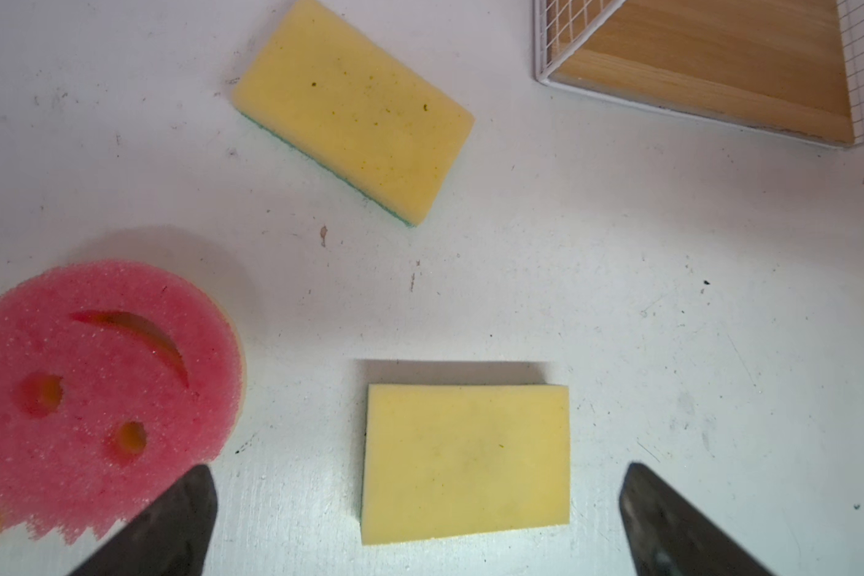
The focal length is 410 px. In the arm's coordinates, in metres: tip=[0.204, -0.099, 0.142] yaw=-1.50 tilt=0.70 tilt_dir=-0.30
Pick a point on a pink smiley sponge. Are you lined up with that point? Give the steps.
Pink smiley sponge: at (91, 398)
Going straight down, the gripper lands at: (342, 402)
Gap right in the image ≈ -0.101 m
Gap up in the image ≈ 0.010 m
Image right, in the arm's axes = (cos(yaw), sin(yaw)) = (cos(-1.50), sin(-1.50)) = (0.071, -0.997)
Image up, in the arm's axes = (-sin(yaw), cos(yaw)) = (0.997, 0.071)
Move = gap right × image right + gap up × image up = -0.101 × (0.071, -0.997) + 0.010 × (0.997, 0.071) = (0.003, 0.101) m
Target = tip + move = (0.204, -0.099) + (0.003, 0.101) = (0.207, 0.002) m
Length of the move = √(0.003² + 0.101²) = 0.101 m
Lined up (within 0.02 m)? 0.101 ≥ 0.02, so no
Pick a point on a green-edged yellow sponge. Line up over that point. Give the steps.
Green-edged yellow sponge: at (324, 89)
Going straight down, the gripper lands at: (342, 402)
Gap right in the image ≈ -0.017 m
Gap up in the image ≈ 0.154 m
Image right, in the arm's axes = (cos(yaw), sin(yaw)) = (cos(-1.50), sin(-1.50)) = (0.071, -0.997)
Image up, in the arm's axes = (-sin(yaw), cos(yaw)) = (0.997, 0.071)
Move = gap right × image right + gap up × image up = -0.017 × (0.071, -0.997) + 0.154 × (0.997, 0.071) = (0.152, 0.028) m
Target = tip + move = (0.204, -0.099) + (0.152, 0.028) = (0.356, -0.071) m
Length of the move = √(0.152² + 0.028²) = 0.155 m
Already lined up (within 0.02 m)? 0.155 ≥ 0.02, so no
